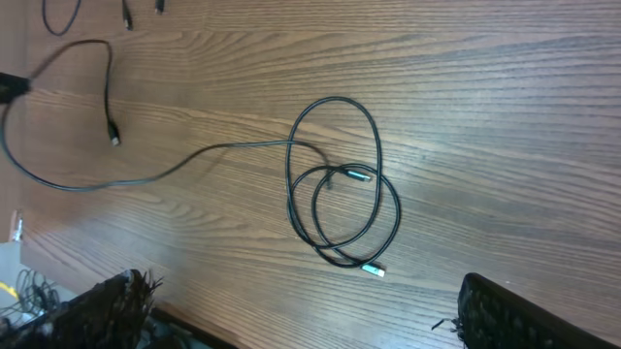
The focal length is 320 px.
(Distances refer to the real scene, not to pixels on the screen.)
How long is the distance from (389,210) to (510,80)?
0.193 meters

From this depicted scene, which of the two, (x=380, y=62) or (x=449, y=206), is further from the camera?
(x=380, y=62)

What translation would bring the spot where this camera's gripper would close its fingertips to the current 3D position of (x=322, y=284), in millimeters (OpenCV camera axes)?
(21, 119, 339)

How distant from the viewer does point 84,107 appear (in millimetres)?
628

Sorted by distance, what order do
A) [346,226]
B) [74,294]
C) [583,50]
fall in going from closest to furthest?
1. [583,50]
2. [346,226]
3. [74,294]

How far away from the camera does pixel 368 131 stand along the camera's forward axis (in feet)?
1.300

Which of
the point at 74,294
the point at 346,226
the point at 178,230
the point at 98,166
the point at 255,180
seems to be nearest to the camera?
the point at 346,226

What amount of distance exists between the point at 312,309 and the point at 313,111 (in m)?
0.277

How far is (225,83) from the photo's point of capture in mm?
483

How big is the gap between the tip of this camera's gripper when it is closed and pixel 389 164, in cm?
31.3

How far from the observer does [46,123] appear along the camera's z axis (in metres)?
0.688

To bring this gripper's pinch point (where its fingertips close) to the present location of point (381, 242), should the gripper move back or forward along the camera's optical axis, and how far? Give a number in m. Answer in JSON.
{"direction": "forward", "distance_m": 0.302}

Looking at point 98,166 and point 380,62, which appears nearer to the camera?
point 380,62

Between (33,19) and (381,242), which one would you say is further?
(33,19)

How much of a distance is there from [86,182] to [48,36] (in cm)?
33.1

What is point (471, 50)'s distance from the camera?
344 millimetres

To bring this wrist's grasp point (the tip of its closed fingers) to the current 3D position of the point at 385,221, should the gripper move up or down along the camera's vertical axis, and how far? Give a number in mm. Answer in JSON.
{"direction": "down", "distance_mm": 26}

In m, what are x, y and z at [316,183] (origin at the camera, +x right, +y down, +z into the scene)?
(0.012, 0.014, 0.429)

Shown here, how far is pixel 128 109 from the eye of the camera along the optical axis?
576 mm

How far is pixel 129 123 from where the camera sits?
1.892 feet

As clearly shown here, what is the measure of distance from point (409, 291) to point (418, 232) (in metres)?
0.075

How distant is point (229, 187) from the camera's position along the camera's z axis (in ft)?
1.608

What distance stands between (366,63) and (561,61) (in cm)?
19.9

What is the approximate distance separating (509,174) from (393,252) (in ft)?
0.516

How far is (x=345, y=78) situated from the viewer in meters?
0.404

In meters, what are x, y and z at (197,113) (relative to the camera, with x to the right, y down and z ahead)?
(-0.179, -0.096, 0.509)

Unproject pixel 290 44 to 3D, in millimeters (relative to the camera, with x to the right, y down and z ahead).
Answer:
(-24, -178, 434)
